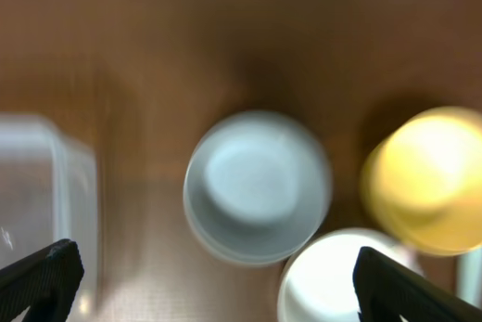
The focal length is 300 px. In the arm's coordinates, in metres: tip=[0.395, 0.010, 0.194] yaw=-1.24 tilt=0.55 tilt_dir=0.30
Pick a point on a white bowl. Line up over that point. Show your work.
White bowl: at (258, 186)
Where the gripper would land: (210, 220)
Gap right in the picture ≈ 0.047 m
Gap up in the picture ≈ 0.033 m
Picture right, in the arm's axes = (cos(yaw), sin(yaw)) = (cos(-1.24), sin(-1.24)) = (0.325, -0.946)
Picture up, in the arm's axes = (-sin(yaw), cos(yaw)) = (0.946, 0.325)
Move = gap right × picture right + gap up × picture up = 0.047 × (0.325, -0.946) + 0.033 × (0.946, 0.325) = (0.046, -0.034) m
New position = tip + move = (0.395, 0.010) + (0.046, -0.034) = (0.441, -0.024) m
Distance to move = √(0.046² + (-0.034)²) = 0.057 m
Lined up already (within 0.02 m)? 0.057 ≥ 0.02, so no
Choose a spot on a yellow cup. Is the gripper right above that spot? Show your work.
Yellow cup: at (437, 173)
Where the gripper would land: (210, 220)
Gap right in the picture ≈ 0.230 m
Gap up in the picture ≈ 0.047 m
Picture right, in the arm's axes = (cos(yaw), sin(yaw)) = (cos(-1.24), sin(-1.24)) = (0.325, -0.946)
Picture up, in the arm's axes = (-sin(yaw), cos(yaw)) = (0.946, 0.325)
Move = gap right × picture right + gap up × picture up = 0.230 × (0.325, -0.946) + 0.047 × (0.946, 0.325) = (0.119, -0.202) m
New position = tip + move = (0.395, 0.010) + (0.119, -0.202) = (0.514, -0.192) m
Distance to move = √(0.119² + (-0.202)²) = 0.234 m
Lined up (within 0.02 m)? 0.234 ≥ 0.02, so no
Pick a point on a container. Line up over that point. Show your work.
Container: at (8, 173)
Where the gripper would land: (210, 220)
Gap right in the picture ≈ -0.199 m
Gap up in the picture ≈ 0.043 m
Picture right, in the arm's axes = (cos(yaw), sin(yaw)) = (cos(-1.24), sin(-1.24)) = (0.325, -0.946)
Picture up, in the arm's axes = (-sin(yaw), cos(yaw)) = (0.946, 0.325)
Move = gap right × picture right + gap up × picture up = -0.199 × (0.325, -0.946) + 0.043 × (0.946, 0.325) = (-0.024, 0.202) m
New position = tip + move = (0.395, 0.010) + (-0.024, 0.202) = (0.371, 0.212) m
Distance to move = √((-0.024)² + 0.202²) = 0.203 m
Lined up already (within 0.02 m)? 0.203 ≥ 0.02, so no
